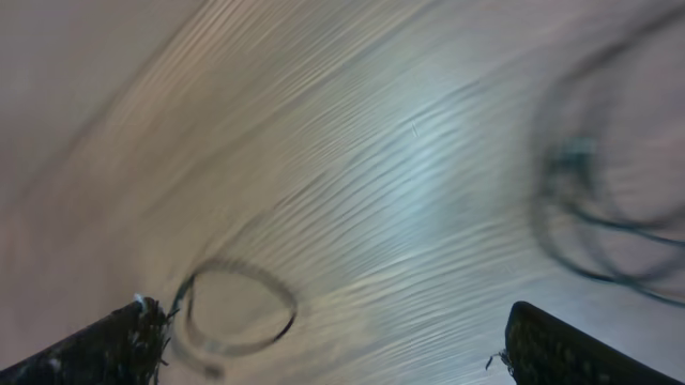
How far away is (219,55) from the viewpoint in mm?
423

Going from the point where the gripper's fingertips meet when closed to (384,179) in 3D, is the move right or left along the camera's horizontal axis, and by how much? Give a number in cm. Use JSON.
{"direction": "right", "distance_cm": 4.8}

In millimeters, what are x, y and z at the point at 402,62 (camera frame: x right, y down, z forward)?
(63, -128, 344)

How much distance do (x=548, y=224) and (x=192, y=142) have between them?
0.42m

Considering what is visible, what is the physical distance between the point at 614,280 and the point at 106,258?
655 millimetres

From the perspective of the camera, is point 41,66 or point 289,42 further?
point 41,66

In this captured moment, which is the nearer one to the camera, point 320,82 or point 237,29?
point 320,82

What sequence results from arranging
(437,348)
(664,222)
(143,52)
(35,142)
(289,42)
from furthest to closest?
(35,142) → (143,52) → (289,42) → (437,348) → (664,222)

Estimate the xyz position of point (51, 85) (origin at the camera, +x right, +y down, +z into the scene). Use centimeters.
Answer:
(-40.6, -15.0, 48.6)

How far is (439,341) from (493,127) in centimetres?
22.4

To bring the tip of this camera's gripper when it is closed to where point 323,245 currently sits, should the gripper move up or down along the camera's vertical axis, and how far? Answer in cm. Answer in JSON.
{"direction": "down", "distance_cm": 2.7}

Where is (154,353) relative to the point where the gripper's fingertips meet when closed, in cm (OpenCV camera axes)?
(-4.8, 0.8, -0.4)

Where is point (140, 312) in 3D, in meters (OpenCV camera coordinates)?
(-0.048, 0.030, 0.084)

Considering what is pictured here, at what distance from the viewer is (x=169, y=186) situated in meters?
0.48

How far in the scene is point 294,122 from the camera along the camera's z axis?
0.40 meters

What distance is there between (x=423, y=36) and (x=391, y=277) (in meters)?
0.25

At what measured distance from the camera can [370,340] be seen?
390 mm

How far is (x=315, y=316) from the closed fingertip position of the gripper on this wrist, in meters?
0.34

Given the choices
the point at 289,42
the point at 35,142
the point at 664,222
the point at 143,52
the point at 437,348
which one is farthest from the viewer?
the point at 35,142

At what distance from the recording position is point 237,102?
16.58 inches

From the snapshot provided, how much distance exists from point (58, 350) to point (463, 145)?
12.85 inches

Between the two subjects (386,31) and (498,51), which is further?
(386,31)

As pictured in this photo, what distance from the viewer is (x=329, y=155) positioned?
0.38 metres

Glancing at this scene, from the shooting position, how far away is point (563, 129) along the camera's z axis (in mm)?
301

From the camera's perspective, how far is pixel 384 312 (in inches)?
14.99

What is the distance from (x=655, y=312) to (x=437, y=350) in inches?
7.51

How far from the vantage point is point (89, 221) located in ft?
1.80
